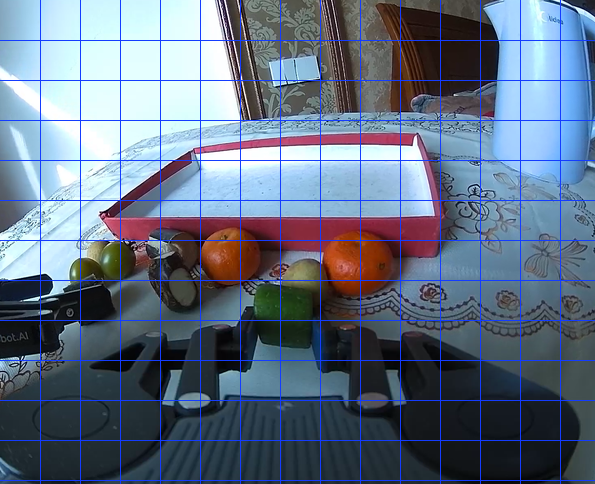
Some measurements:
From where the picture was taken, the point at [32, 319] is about 12.0 centimetres away.
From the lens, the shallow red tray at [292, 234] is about 21.7 centimetres away.
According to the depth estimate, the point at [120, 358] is 7.0 centimetres from the camera.
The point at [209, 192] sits 35.6 centimetres from the camera.
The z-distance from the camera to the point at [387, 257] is 17.7 centimetres.
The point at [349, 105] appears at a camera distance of 106.9 centimetres.
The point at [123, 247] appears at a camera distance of 23.5 centimetres.
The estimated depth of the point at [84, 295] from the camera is 17.9 centimetres.
